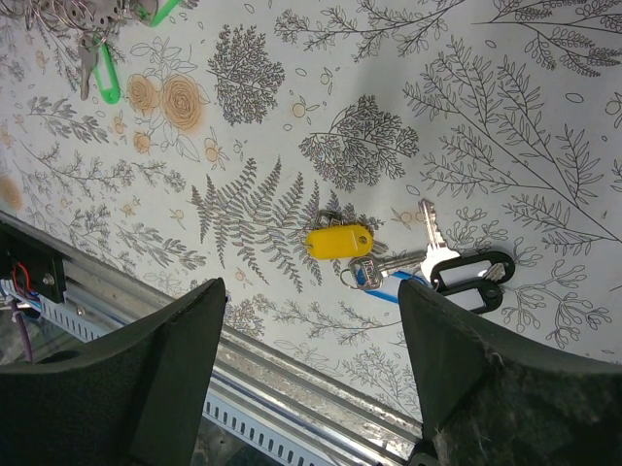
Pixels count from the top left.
<question>From the camera's point of view, which is nearer: the point at (326, 349) or the point at (495, 279)?</question>
<answer>The point at (495, 279)</answer>
<question>distance camera the point at (525, 94)
Give it in cm. Roughly is fine.</question>
<answer>19 centimeters</answer>
<question>Distance between the point at (370, 186) and the point at (80, 147) please
Give it in cm. Roughly is fine.</question>
<answer>28 centimeters</answer>
<question>Camera-to-point at (475, 387) range, in cm? Roughly is fine.</question>
<answer>8 centimeters</answer>
